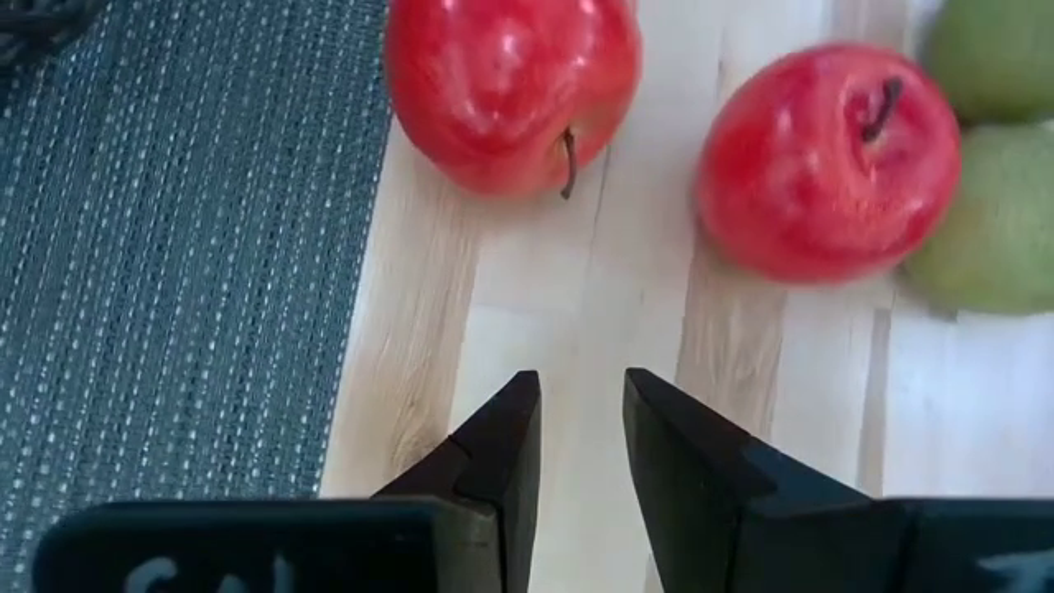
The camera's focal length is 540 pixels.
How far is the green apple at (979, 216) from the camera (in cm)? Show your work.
Physical size ≈ 7.3 cm
Opposite edges: (979, 127), (979, 310)
Size in pixels = 310 - 127 = 183 px
Distance = focal length * physical size / size in pixels = 540 * 7.3 / 183 = 21.5 cm
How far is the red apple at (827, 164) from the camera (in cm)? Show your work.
Physical size ≈ 7.6 cm
Opposite edges: (827, 45), (827, 282)
Size in pixels = 282 - 45 = 237 px
Distance = focal length * physical size / size in pixels = 540 * 7.6 / 237 = 17.3 cm
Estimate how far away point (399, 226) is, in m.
0.20
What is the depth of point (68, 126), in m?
0.18
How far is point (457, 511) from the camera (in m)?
0.04
